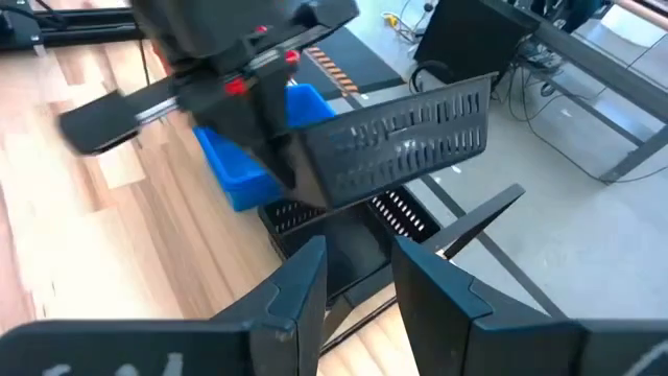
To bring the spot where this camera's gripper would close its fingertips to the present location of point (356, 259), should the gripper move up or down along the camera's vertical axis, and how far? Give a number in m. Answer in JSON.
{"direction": "down", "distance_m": 0.055}

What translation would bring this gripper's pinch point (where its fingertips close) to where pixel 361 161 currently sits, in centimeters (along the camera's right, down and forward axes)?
(0.7, -3.5, 8.6)

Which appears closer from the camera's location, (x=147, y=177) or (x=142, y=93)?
(x=142, y=93)

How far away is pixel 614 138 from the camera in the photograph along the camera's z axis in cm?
250.1

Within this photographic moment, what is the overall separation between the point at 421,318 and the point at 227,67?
16.6 cm

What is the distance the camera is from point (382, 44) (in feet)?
8.416

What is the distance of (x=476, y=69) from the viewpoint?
218.1cm

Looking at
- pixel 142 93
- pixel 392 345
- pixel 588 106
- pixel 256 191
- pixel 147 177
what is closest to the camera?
pixel 142 93

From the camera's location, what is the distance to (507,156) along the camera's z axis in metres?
2.036

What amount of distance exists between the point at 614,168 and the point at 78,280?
2.809m

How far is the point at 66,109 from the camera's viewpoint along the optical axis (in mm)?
451

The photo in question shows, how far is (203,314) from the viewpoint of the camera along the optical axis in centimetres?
33.3

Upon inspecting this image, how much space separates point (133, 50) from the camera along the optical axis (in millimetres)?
558

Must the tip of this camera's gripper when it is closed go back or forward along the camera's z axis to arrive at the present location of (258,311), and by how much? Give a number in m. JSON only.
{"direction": "back", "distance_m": 0.049}

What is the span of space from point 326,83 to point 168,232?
5.988 feet

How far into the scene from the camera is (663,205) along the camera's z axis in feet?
6.918

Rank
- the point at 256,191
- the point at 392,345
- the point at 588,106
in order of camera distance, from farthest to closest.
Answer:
the point at 588,106
the point at 392,345
the point at 256,191

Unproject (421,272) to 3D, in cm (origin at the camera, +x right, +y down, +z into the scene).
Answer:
(2.1, 1.9, 8.0)

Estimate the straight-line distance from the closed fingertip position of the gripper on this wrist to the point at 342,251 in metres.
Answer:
0.258

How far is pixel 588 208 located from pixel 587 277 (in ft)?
1.673

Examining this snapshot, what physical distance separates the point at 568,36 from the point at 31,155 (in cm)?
252.4

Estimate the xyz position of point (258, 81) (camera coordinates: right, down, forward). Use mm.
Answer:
(-42, -62, 195)

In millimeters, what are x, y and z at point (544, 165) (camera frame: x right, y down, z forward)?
(1308, -152, 2070)

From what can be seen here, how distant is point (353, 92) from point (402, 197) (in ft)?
5.912

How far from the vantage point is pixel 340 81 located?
6.909 ft

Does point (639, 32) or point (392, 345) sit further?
point (639, 32)

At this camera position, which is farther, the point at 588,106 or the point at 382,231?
the point at 588,106
